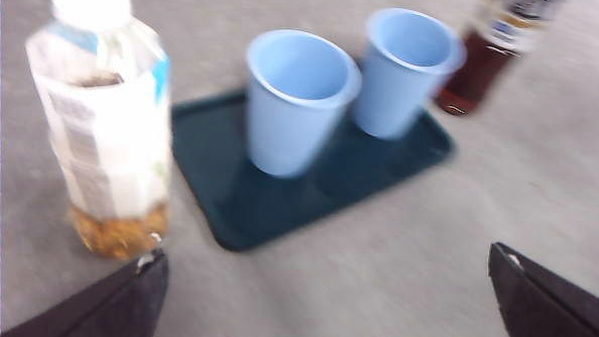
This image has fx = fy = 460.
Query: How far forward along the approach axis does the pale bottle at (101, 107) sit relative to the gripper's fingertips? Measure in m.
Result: approx. 0.118 m
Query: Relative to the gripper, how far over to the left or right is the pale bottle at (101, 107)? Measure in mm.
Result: 115 mm to the left
